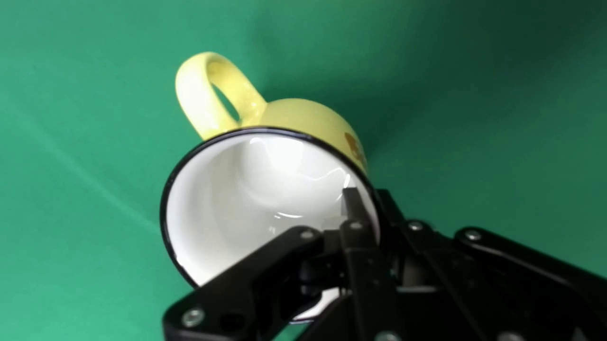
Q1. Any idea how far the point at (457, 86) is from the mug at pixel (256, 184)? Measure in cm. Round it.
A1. 14 cm

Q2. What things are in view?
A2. A mug and a black gripper

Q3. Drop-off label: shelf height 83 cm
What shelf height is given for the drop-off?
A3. 83 cm

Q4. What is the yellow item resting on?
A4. A green surface

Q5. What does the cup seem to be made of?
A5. It looks like enamel-coated metal or glazed ceramic.

